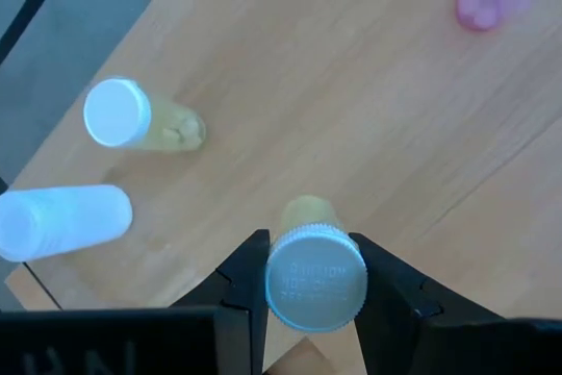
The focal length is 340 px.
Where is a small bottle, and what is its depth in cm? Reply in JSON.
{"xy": [310, 272], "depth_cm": 8.4}
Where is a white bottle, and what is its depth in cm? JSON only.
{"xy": [56, 221], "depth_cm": 14.9}
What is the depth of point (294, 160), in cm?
17.7
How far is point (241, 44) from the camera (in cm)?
17.8
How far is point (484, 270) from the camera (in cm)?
29.3
